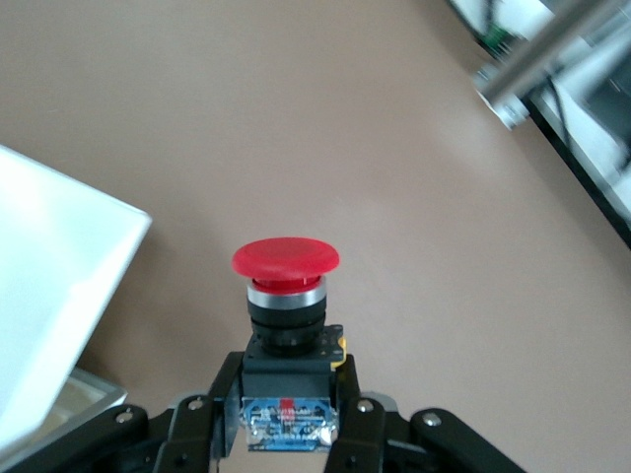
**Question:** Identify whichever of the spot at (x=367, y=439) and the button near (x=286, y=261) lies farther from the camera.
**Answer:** the button near (x=286, y=261)

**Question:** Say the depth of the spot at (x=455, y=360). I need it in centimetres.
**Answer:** 45.4 centimetres

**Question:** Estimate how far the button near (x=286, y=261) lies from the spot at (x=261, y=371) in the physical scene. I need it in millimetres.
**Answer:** 41 millimetres

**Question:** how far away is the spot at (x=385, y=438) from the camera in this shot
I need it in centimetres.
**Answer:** 10.6 centimetres

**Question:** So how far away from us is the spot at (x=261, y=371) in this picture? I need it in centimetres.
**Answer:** 13.4 centimetres

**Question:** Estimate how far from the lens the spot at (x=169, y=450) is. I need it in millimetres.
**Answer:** 92 millimetres

